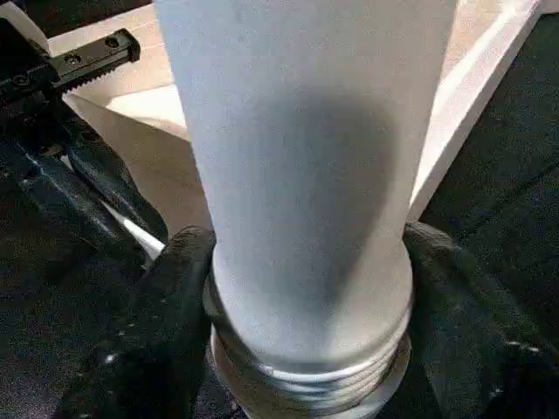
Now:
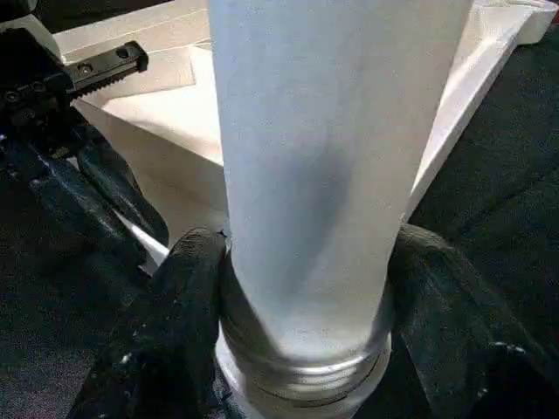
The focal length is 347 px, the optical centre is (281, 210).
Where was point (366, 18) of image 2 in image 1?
out of view
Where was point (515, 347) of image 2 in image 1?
on the gripper
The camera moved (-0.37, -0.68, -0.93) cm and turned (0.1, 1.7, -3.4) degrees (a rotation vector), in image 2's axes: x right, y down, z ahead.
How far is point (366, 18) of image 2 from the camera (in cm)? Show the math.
Same point in image 1: out of view, so can't triangulate
Estimated depth: about 4.1 cm
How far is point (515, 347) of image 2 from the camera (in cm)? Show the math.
Same point in image 1: it moves with the camera, so can't triangulate
Estimated depth: about 5.3 cm
